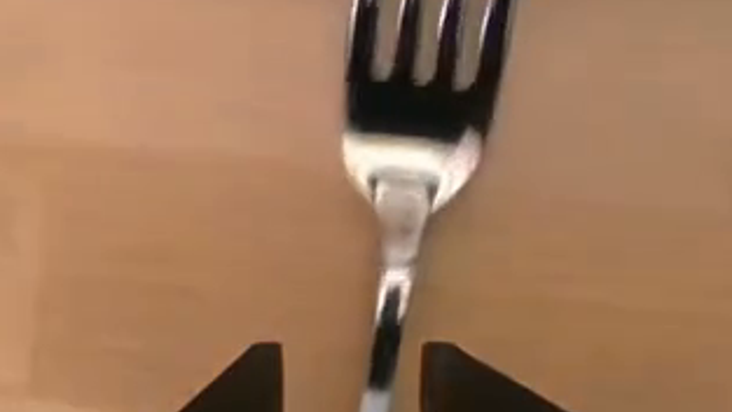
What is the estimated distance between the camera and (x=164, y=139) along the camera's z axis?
133mm

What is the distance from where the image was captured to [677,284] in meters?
0.126

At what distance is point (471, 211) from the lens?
128 mm

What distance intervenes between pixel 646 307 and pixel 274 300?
0.198 ft

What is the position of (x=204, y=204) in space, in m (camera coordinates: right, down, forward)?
(-0.028, 0.000, 0.132)

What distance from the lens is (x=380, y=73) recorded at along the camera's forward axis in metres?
0.128

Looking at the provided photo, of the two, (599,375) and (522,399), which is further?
(599,375)

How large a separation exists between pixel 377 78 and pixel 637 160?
43 millimetres

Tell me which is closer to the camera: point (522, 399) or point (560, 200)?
point (522, 399)

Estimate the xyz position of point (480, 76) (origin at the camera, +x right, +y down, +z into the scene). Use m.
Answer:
(0.018, -0.021, 0.127)

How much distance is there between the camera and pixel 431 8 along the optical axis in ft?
0.424

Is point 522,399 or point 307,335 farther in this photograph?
point 307,335

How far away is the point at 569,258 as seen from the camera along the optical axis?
127mm

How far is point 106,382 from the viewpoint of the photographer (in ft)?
0.432

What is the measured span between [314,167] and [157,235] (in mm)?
31

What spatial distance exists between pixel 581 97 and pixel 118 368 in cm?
9.1

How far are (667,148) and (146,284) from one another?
0.090 metres

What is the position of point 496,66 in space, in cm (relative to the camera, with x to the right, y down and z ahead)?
(2.1, -2.2, 12.7)

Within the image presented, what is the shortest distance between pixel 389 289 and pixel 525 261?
2.2 cm

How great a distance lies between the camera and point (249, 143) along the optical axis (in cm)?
13.2

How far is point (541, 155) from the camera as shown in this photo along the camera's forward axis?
12.7 centimetres
